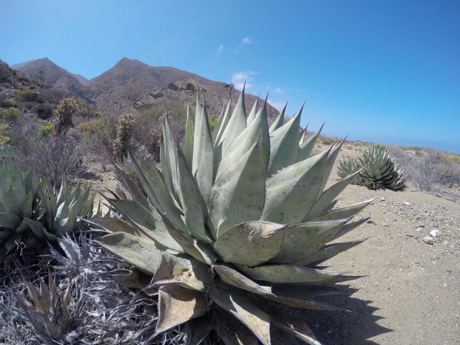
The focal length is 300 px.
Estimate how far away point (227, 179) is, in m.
1.474
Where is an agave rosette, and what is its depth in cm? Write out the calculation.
Location: (375, 170)
Endpoints: (340, 163), (406, 176)
Size in the image = sqrt((406 - 340)^2 + (176 - 163)^2) = 67 px
Real size: about 86.5 cm
Distance = focal length * real size / size in the image = 300 * 86.5 / 67 = 387.3 cm
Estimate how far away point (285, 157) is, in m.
1.600
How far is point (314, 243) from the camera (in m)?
1.485
